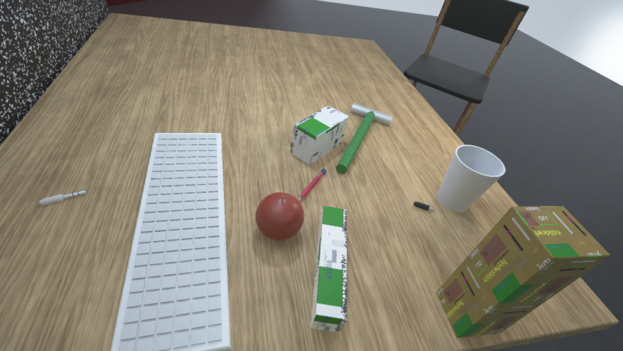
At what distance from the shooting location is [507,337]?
1.483ft

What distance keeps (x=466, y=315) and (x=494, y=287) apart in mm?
70

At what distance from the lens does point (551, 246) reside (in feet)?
1.032

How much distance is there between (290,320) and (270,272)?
76mm

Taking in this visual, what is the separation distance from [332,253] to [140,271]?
0.860 feet

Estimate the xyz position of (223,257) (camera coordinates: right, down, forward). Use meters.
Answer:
(-0.128, 0.119, 0.456)

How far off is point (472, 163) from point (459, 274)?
0.919 ft

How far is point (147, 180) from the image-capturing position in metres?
0.539

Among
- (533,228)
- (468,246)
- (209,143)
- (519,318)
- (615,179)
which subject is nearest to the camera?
(533,228)

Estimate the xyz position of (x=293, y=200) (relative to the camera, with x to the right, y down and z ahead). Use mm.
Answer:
(-29, 38, 487)

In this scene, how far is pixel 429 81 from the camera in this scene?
169.0 cm

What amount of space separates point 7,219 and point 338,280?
492mm

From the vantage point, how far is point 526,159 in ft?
7.030

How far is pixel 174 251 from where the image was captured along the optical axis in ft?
1.476

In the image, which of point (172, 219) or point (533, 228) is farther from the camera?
point (172, 219)

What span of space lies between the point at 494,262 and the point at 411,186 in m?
0.300

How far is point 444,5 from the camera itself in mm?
1801

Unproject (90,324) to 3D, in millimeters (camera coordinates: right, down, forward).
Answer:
(-267, 180, 376)

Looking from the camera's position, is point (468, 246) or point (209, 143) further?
point (209, 143)

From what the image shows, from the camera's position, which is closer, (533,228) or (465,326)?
(533,228)

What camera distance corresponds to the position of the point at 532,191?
1882mm

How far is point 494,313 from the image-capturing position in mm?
388

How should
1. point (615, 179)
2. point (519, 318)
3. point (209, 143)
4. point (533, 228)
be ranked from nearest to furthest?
point (533, 228)
point (519, 318)
point (209, 143)
point (615, 179)
